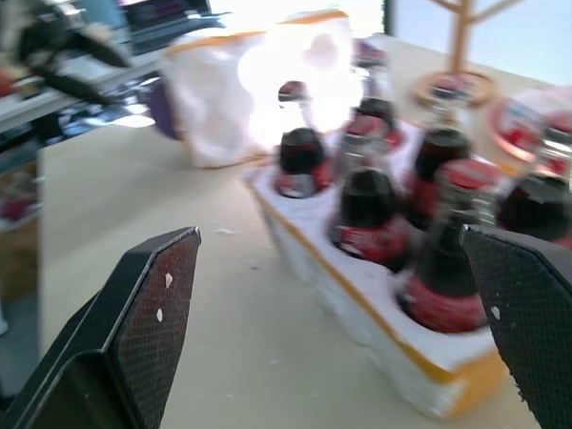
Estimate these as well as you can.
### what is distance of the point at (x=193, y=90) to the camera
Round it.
approx. 49 centimeters

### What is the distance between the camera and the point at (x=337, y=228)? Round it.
approx. 28 centimeters

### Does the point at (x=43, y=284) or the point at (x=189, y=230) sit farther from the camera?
the point at (x=43, y=284)

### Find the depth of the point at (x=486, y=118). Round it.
approx. 54 centimeters

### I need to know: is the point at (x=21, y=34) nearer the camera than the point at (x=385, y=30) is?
yep

